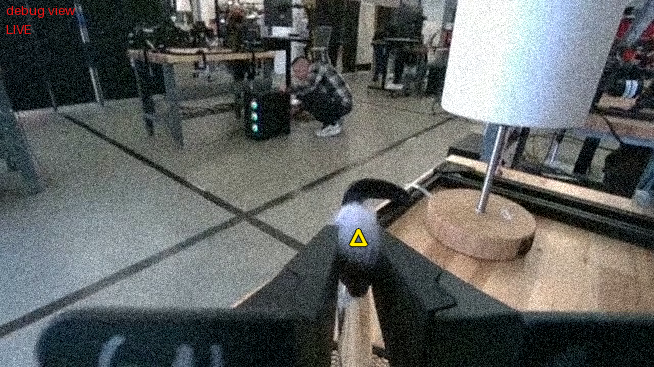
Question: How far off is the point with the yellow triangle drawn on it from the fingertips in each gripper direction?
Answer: 0.2 cm to the left, 0.8 cm up, 0.9 cm back

